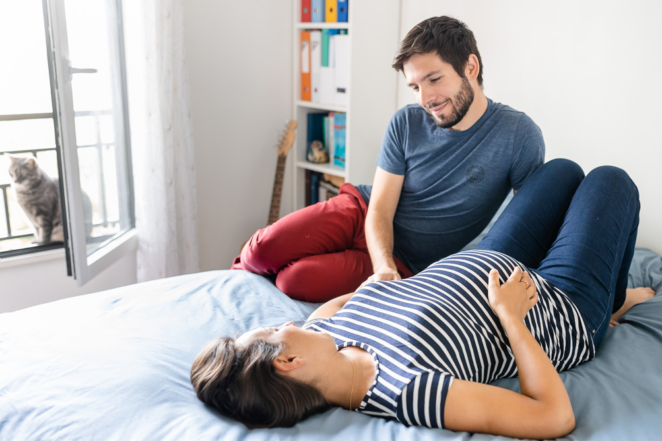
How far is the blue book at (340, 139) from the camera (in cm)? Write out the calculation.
Edge pixels: (339, 112), (339, 166)
Real size ≈ 26.1 cm
Size in the image = 166 − 112 = 54 px
Focal length ≈ 560 px
Distance = focal length × real size / size in the image = 560 × 26.1 / 54 = 270.7 cm
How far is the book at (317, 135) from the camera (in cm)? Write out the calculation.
Edge pixels: (317, 112), (317, 163)
Real size ≈ 26.2 cm
Size in the image = 163 − 112 = 51 px
Distance = focal length × real size / size in the image = 560 × 26.2 / 51 = 287.7 cm
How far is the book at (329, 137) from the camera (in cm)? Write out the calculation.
Edge pixels: (330, 111), (330, 162)
Real size ≈ 25.4 cm
Size in the image = 162 − 111 = 51 px
Distance = focal length × real size / size in the image = 560 × 25.4 / 51 = 278.9 cm
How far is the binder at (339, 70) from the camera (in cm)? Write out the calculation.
Edge pixels: (339, 34), (341, 106)
Real size ≈ 32.7 cm
Size in the image = √((341 − 339)² + (106 − 34)²) = 72 px
Distance = focal length × real size / size in the image = 560 × 32.7 / 72 = 254.3 cm
